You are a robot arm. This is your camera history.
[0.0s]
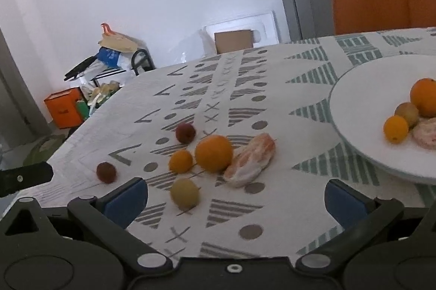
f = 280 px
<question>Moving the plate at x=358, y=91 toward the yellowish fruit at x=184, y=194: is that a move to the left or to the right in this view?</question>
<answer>Left</answer>
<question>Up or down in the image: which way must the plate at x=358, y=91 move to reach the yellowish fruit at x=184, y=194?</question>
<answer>Down</answer>
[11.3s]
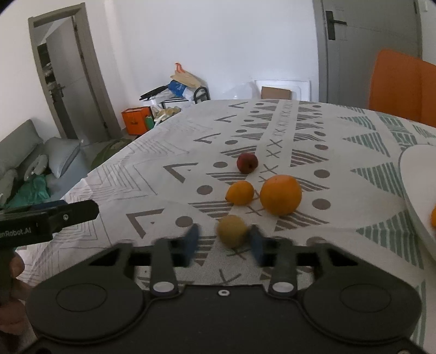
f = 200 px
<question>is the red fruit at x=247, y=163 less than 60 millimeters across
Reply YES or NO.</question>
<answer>YES</answer>
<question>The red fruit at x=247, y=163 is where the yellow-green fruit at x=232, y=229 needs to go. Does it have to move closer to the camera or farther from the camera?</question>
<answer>Farther</answer>
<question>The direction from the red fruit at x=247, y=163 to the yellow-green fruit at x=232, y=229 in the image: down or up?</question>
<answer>Down</answer>
